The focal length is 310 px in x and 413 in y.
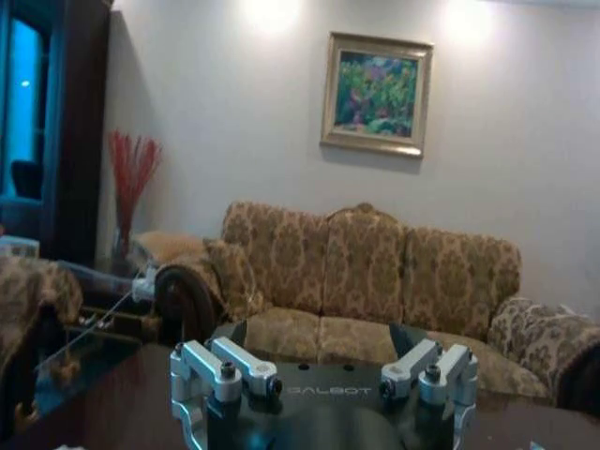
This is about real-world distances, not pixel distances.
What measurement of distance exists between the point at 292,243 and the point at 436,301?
97.5cm

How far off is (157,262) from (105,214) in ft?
3.410

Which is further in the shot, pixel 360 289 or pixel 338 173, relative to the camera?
pixel 338 173

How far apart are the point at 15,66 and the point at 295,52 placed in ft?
6.449

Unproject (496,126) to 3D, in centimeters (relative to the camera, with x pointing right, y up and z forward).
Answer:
(145.1, 56.8, 227.5)

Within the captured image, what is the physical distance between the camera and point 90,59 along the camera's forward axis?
7.396ft

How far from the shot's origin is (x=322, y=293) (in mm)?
2002

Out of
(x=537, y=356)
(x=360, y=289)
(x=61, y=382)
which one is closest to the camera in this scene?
(x=61, y=382)

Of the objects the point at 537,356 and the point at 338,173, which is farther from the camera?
the point at 338,173

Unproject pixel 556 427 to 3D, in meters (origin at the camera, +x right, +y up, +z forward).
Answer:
(0.748, -0.449, 0.891)

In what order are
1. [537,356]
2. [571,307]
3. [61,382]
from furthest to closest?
1. [571,307]
2. [537,356]
3. [61,382]

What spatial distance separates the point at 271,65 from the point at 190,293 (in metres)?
1.532

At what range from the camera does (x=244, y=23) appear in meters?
2.405

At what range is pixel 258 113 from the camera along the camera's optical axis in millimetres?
2395

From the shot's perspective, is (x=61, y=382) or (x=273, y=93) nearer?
(x=61, y=382)

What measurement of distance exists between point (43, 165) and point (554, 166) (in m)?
3.703

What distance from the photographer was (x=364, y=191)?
2.343 metres

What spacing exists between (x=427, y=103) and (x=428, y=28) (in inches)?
17.56

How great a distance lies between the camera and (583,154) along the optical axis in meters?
2.227

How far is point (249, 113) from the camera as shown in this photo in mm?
2400

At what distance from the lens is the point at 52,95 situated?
2.042 meters

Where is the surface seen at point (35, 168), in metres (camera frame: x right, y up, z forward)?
(-1.896, 0.306, 2.115)

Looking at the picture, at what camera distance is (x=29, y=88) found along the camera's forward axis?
2134 millimetres
